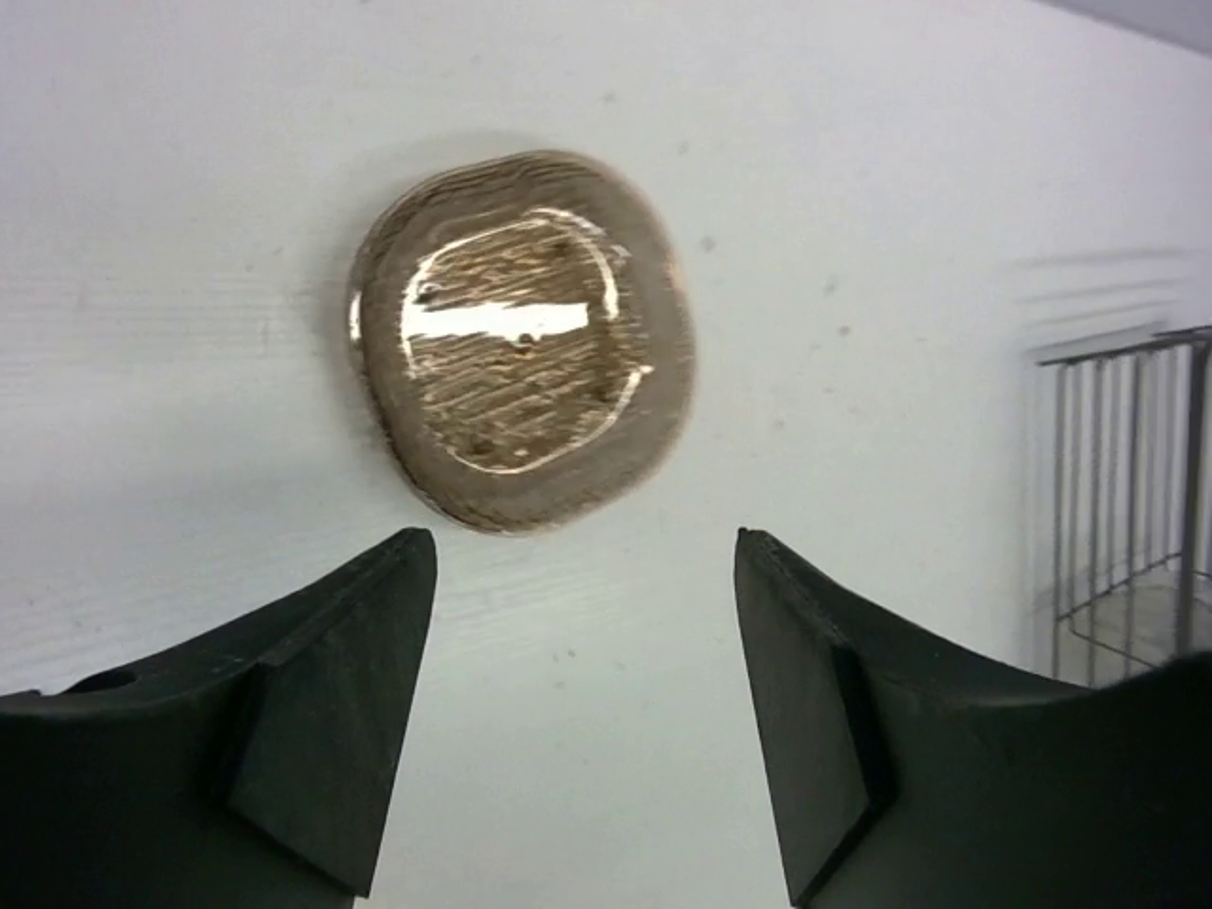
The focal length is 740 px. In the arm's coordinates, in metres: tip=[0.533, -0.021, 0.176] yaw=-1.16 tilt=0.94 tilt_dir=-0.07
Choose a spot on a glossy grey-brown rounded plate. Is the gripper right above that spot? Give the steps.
Glossy grey-brown rounded plate: pixel (519, 322)
Spot straight below the gripper: (372, 477)
Error right in the image ≈ 0.057 m
Error up in the image ≈ 0.061 m
Image right, in the arm's axes = (cos(yaw), sin(yaw)) = (cos(-1.16), sin(-1.16)) = (0.399, -0.917)
Image up, in the arm's axes = (-sin(yaw), cos(yaw)) = (0.917, 0.399)
Move = error right · image right + error up · image up = 0.057 · (0.399, -0.917) + 0.061 · (0.917, 0.399) = (0.079, -0.028) m
New position = tip + move = (0.533, -0.021) + (0.079, -0.028) = (0.612, -0.049) m
Length of the move = √(0.079² + (-0.028)²) = 0.084 m
Lined up (within 0.02 m)? 0.084 ≥ 0.02, so no
